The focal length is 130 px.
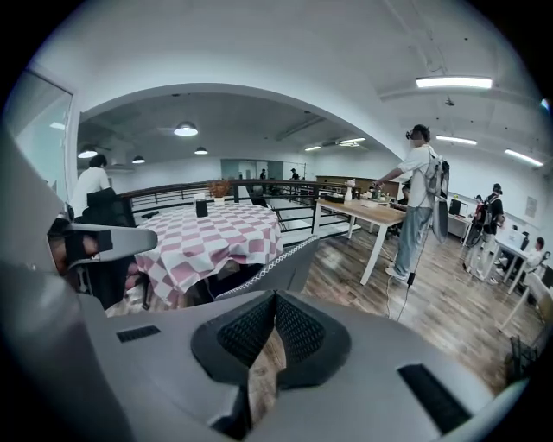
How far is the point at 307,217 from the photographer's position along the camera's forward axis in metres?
2.125

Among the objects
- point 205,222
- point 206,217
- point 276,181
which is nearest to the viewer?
point 205,222

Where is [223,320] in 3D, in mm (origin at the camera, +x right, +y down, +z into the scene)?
(-28, 51, 57)

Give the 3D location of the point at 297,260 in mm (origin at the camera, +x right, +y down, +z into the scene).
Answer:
(61, 105, 374)

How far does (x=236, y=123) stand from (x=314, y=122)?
2.945 meters

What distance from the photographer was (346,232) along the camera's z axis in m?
2.456

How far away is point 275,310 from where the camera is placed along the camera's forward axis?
9.6 cm

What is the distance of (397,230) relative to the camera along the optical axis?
7.664 ft

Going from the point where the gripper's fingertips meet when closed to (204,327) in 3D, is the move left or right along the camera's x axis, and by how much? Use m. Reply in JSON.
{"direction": "left", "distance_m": 0.028}

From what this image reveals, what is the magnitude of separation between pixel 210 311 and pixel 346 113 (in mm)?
2948

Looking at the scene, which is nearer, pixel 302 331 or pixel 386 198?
pixel 302 331

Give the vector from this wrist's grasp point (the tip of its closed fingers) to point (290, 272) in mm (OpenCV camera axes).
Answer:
(48, 91, 272)

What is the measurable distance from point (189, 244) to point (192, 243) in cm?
1.1

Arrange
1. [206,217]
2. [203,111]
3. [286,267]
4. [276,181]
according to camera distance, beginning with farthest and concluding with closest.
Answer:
1. [203,111]
2. [276,181]
3. [206,217]
4. [286,267]

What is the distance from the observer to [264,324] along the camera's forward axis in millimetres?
84

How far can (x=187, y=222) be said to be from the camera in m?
0.723

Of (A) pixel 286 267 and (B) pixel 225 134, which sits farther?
(B) pixel 225 134

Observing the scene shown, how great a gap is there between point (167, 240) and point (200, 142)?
6034 millimetres

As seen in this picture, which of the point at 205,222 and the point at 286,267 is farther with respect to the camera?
the point at 205,222

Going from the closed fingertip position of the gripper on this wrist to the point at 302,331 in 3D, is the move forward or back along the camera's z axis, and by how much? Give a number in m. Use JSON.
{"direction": "back", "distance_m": 0.041}

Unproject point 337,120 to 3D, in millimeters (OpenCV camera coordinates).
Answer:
(1073, -1859, 1830)

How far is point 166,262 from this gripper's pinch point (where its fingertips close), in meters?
0.517

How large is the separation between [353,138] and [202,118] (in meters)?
5.639

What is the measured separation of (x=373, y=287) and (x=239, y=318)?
162.7cm

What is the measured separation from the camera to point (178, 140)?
4109mm

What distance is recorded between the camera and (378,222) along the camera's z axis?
3.264 feet

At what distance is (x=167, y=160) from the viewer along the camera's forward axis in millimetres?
4212
